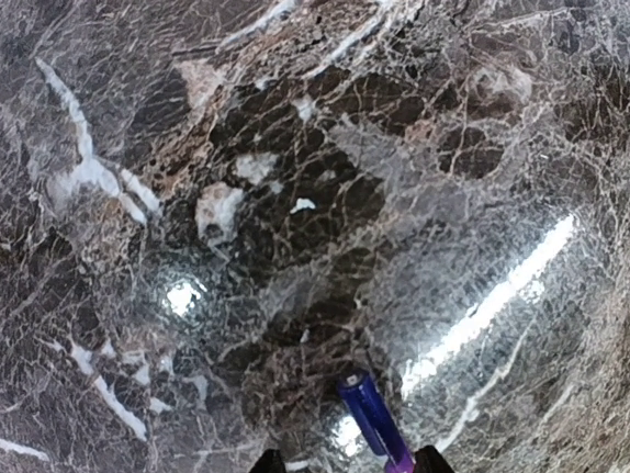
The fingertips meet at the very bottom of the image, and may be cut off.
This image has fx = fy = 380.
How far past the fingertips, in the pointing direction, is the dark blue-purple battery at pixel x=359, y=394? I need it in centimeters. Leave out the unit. 1.2
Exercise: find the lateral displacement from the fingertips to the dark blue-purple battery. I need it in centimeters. 0.2 to the right
